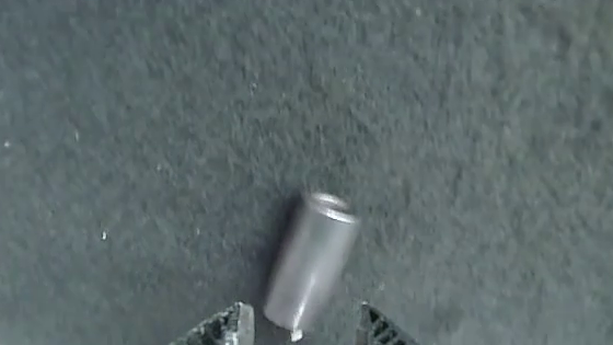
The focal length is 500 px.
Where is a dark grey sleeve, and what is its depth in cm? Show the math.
Location: (309, 262)
Endpoints: (281, 328), (337, 198)
Size in the image = sqrt((337 - 281)**2 + (328 - 198)**2) = 142 px
True size ~ 4.1 cm
Depth = focal length * true size / size in the image = 500 * 4.1 / 142 = 14.4 cm
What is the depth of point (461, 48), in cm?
12.2
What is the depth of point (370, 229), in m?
0.141
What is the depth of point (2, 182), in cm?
14.2
